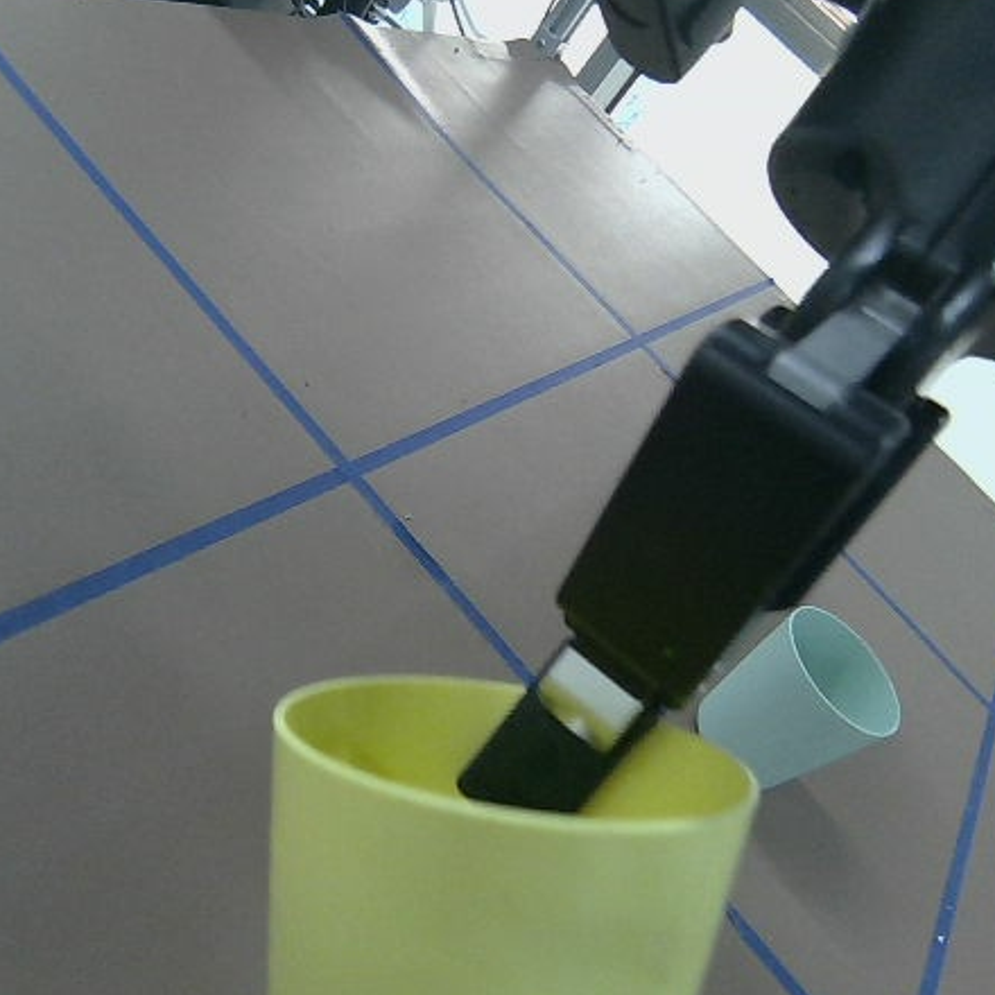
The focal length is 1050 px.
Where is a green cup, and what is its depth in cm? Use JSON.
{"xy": [428, 905], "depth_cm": 15.3}
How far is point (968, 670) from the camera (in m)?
0.827
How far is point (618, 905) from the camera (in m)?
0.158
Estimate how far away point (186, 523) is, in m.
0.464
